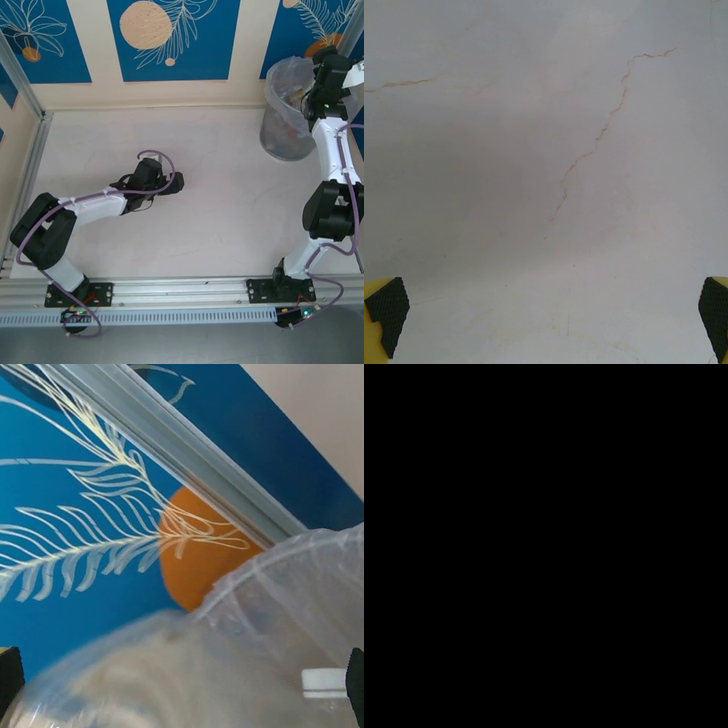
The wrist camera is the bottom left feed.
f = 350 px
<question>Report the horizontal and vertical correction that brings the gripper in line with the aluminium post at (164, 434). (Unit: cm)</question>
<answer>1.8 cm left, 1.6 cm up.</answer>
